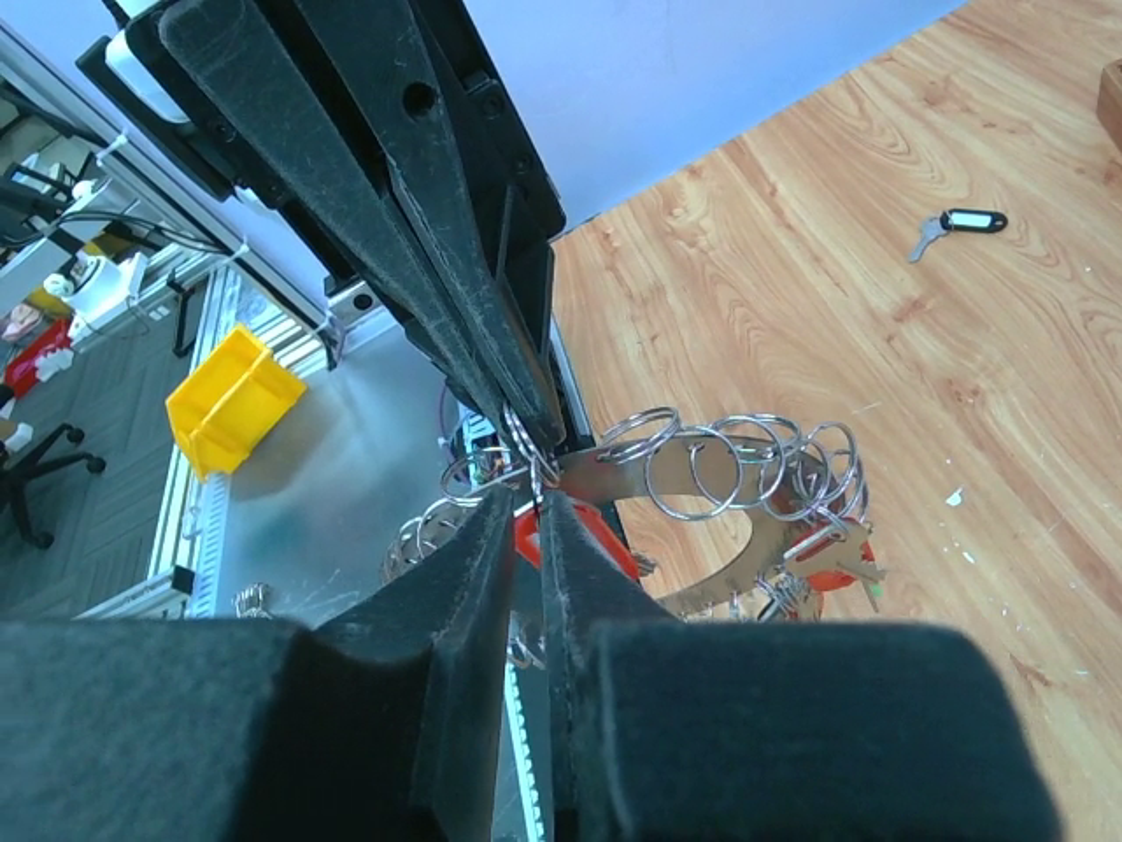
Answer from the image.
1. Is the width of the yellow bin at (239,393) smaller than 10 centimetres? (yes/no)
no
2. To put the yellow bin at (239,393) where the key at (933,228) is, should it go right or left in the photo?
right
3. In this photo, which way must the key travel vertically to reach the yellow bin at (239,393): up or down?
down
